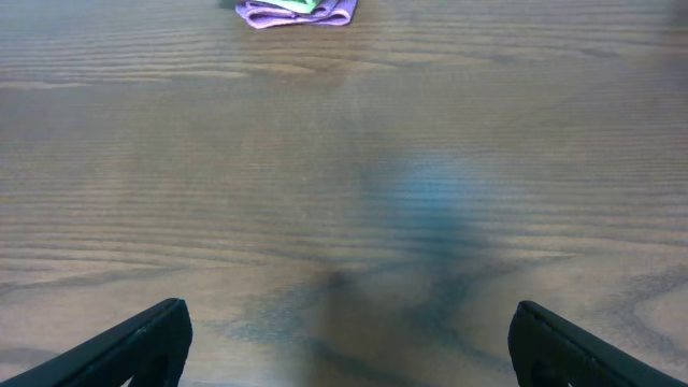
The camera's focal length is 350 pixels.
Query: Work out how far the gripper fingertips are from the purple cloth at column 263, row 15.
[A] 0.710 m
[B] 1.512 m
[C] 3.217 m
[D] 0.334 m
Result: D
